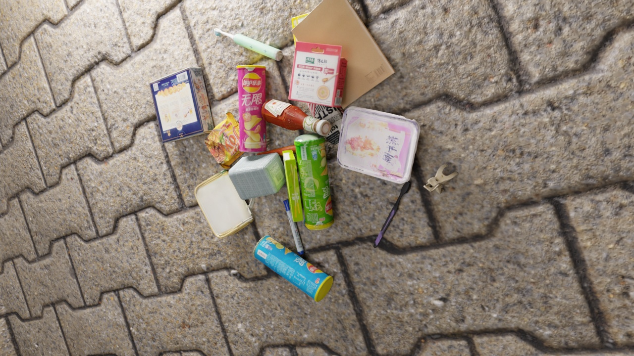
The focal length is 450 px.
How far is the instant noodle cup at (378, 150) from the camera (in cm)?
97.0
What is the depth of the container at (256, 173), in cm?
113.6
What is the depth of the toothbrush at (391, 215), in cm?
101.5
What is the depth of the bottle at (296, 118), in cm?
104.7
